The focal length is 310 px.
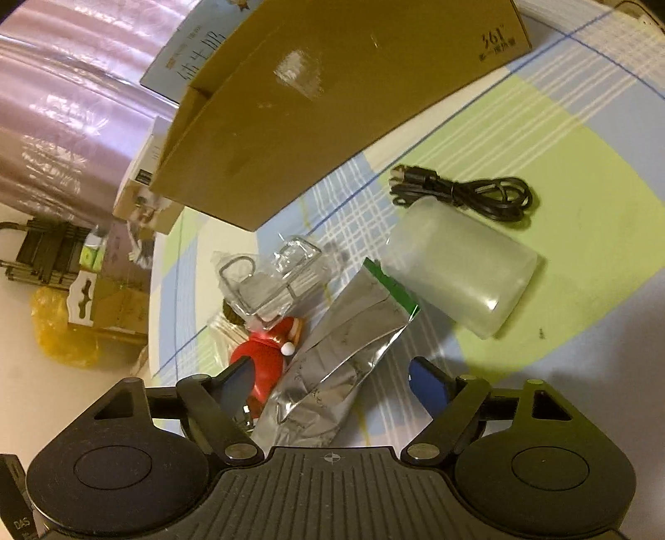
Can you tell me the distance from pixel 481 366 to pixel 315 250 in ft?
0.457

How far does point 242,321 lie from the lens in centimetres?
26.9

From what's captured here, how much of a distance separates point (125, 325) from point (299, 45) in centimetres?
135.9

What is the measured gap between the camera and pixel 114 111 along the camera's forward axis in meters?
1.011

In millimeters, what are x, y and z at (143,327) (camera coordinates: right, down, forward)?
(-839, 180, 1190)

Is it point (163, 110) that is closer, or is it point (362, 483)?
point (362, 483)

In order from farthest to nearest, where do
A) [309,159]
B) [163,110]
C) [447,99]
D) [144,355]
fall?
[144,355], [163,110], [309,159], [447,99]

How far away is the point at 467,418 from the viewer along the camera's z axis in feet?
0.225

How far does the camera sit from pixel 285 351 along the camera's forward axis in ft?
0.717

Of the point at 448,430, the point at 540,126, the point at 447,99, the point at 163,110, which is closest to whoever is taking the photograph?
the point at 448,430

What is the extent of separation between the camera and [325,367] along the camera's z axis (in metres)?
0.146

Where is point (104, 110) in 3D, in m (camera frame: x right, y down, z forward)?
(-1.067, -0.828, 0.979)

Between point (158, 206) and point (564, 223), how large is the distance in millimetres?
606

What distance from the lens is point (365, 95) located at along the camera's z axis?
0.646 feet

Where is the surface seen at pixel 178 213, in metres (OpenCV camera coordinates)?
(-0.301, -0.144, 0.542)

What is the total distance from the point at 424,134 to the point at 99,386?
5.961 ft

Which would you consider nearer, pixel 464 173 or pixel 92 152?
pixel 464 173

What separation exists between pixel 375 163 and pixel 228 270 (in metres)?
0.146

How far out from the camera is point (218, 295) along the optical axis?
0.354 meters

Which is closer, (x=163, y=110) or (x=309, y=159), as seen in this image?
(x=309, y=159)

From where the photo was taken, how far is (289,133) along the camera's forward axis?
221 mm

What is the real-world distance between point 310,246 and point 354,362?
0.111 m

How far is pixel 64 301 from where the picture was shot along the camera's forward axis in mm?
1105
